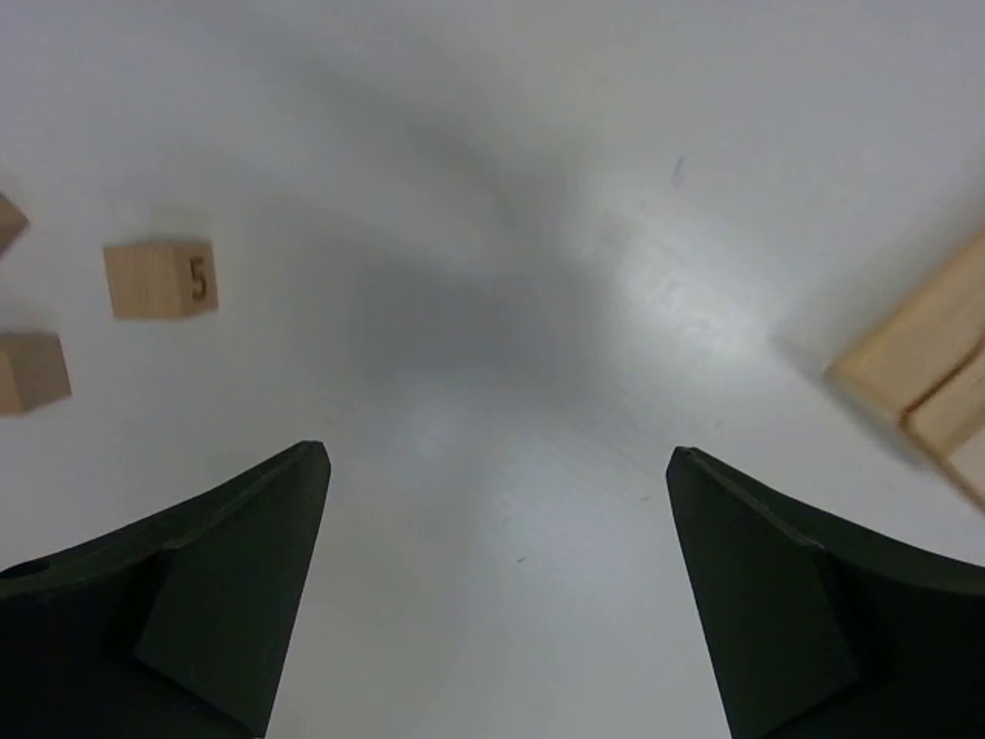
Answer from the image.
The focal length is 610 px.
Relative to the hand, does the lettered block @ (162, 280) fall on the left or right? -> For the lettered block @ (162, 280), it's left.
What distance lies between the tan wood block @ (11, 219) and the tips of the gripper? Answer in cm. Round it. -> approx 25cm
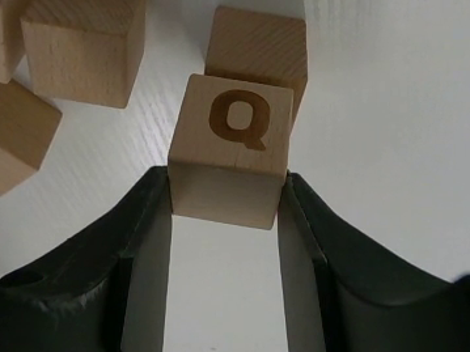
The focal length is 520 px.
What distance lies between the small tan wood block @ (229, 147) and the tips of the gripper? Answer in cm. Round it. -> approx 2cm
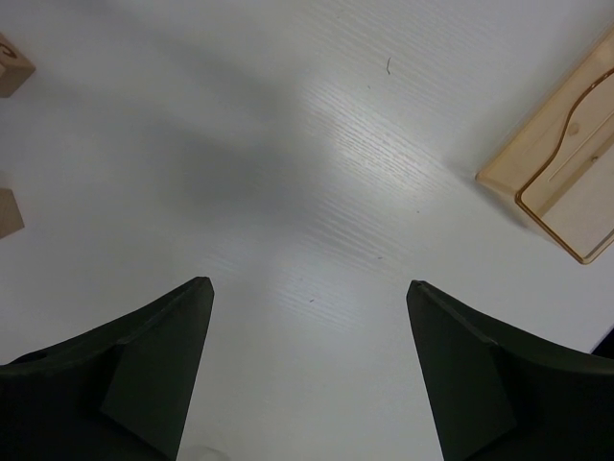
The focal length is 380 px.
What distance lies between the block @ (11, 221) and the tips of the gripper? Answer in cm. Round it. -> approx 25cm
